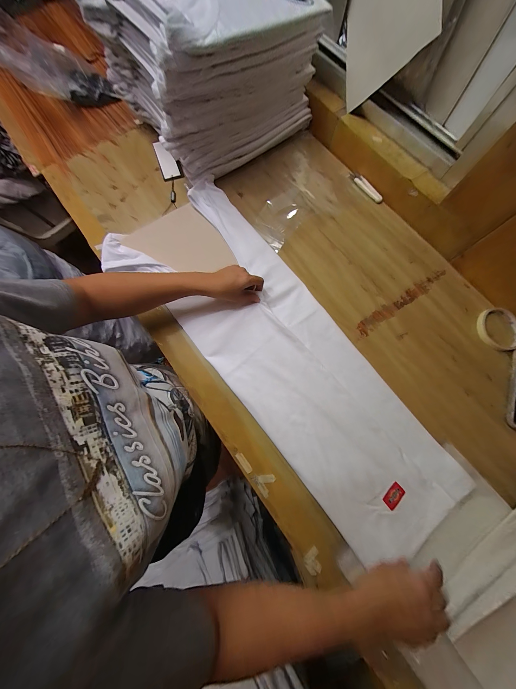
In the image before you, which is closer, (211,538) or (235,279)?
(235,279)

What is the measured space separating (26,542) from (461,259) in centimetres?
74.2

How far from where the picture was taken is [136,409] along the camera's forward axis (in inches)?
9.39

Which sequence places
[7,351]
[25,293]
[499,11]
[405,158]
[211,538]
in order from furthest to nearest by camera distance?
[211,538] > [405,158] > [499,11] > [25,293] > [7,351]

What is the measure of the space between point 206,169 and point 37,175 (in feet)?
1.417

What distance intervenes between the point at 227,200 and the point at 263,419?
48.7 cm

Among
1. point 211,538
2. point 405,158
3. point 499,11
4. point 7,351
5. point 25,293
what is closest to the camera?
point 7,351

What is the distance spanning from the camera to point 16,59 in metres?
0.473

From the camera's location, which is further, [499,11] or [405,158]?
[405,158]

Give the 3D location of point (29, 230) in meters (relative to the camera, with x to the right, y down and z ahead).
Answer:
(-1.041, -0.520, 1.012)

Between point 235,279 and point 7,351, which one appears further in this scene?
point 235,279

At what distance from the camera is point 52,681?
12.0 cm

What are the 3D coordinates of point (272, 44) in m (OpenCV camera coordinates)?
(0.026, -0.532, 0.395)

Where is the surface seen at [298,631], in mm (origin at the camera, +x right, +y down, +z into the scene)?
(46, 325, 251)

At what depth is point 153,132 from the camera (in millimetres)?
556

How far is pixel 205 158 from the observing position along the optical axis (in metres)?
0.481

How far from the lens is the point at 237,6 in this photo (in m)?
0.394

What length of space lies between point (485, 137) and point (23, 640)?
2.555 feet

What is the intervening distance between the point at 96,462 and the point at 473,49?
0.749 meters

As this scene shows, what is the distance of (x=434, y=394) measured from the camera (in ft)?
1.393

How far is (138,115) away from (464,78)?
67.0cm

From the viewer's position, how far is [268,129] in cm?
51.7

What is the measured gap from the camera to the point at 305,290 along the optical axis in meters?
0.460
